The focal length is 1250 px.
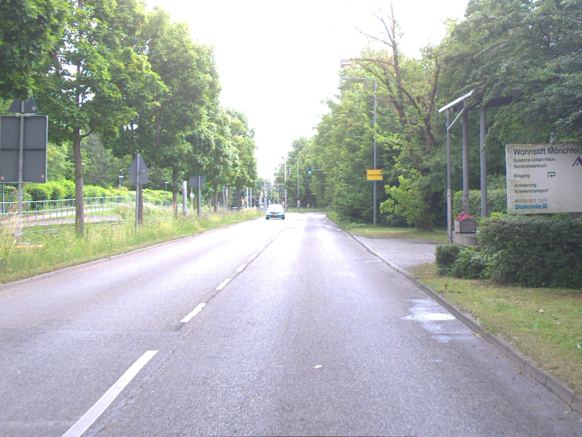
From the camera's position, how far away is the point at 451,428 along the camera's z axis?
8.67 m

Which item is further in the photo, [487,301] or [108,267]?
[108,267]

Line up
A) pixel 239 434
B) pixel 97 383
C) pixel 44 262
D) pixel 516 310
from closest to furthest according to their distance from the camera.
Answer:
pixel 239 434, pixel 97 383, pixel 516 310, pixel 44 262

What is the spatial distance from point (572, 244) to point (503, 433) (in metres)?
12.3

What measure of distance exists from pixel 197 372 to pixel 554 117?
10489mm

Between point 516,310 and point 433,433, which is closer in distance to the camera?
point 433,433

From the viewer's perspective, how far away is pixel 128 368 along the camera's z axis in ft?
38.5

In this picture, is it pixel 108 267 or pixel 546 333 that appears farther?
pixel 108 267

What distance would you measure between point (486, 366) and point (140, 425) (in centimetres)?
413

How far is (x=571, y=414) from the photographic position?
9185 millimetres

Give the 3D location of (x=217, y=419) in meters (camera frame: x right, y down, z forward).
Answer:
(-0.53, 1.45, 9.06)

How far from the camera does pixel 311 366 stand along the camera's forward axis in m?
11.8

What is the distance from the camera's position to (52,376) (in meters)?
11.1

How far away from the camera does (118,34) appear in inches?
1501

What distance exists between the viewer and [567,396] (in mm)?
9788

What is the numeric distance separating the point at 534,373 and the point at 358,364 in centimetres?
183

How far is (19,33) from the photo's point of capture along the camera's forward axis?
25.3 meters

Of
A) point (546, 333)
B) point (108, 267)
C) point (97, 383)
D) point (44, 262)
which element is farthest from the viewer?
point (108, 267)

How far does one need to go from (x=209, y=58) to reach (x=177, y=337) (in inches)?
1366

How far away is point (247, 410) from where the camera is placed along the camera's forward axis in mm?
9538

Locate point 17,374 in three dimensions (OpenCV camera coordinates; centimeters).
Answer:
(-245, 139, 1119)

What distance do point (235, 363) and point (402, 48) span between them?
4363cm

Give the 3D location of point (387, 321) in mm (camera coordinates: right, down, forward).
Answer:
(1258, 1333, 16229)
